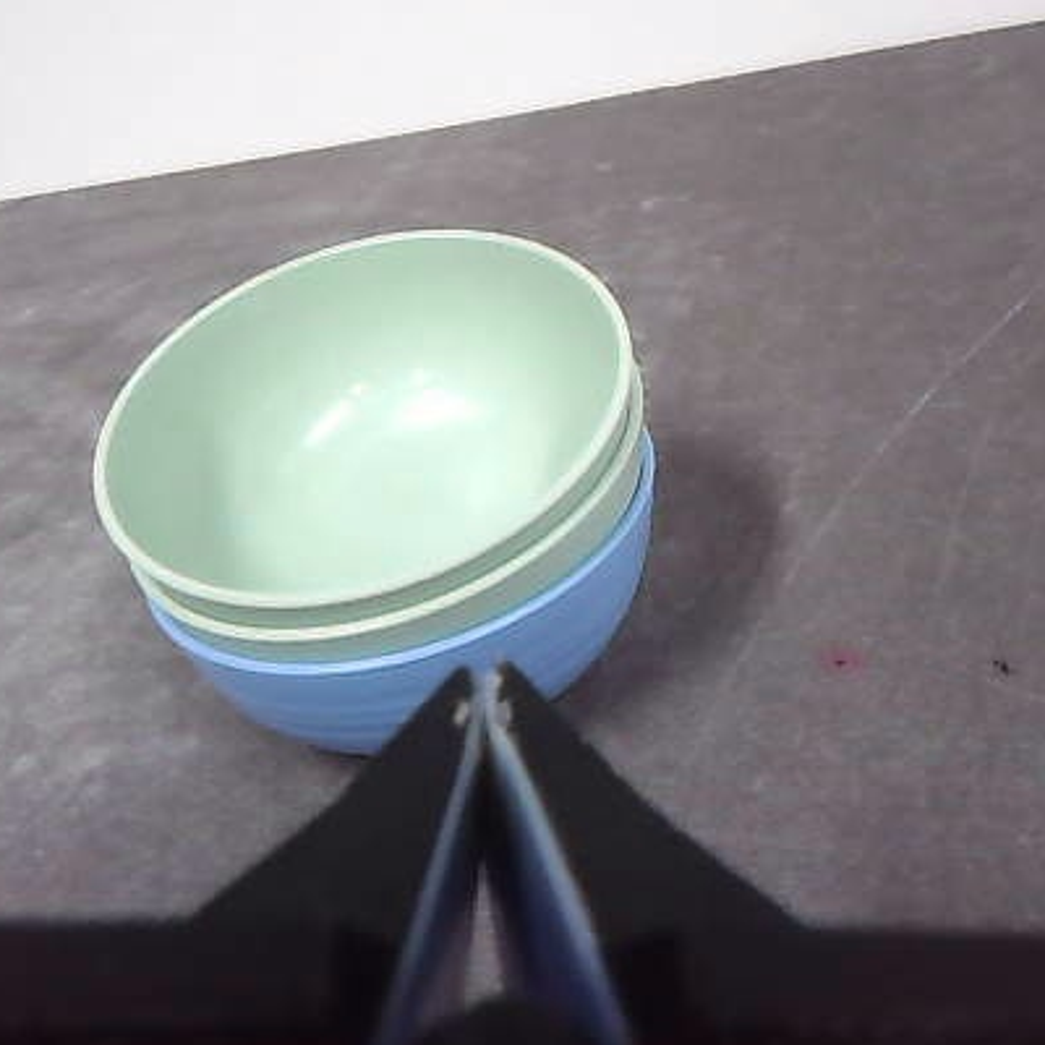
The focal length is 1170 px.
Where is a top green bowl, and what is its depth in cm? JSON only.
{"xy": [364, 424], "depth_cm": 37.1}
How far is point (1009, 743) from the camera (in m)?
0.267
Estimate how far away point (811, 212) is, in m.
0.527
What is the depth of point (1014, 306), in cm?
42.0
